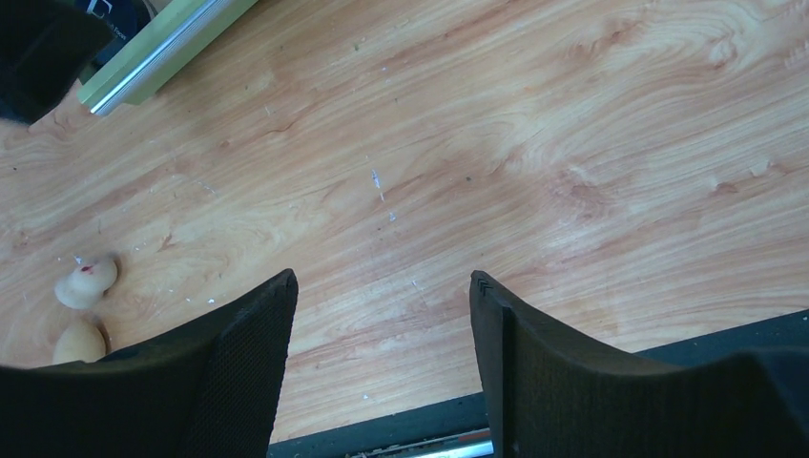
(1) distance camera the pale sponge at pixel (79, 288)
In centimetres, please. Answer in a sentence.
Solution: The range from the camera to the pale sponge at pixel (79, 288) is 37.2 centimetres.
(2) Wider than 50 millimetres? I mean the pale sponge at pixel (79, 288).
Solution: nope
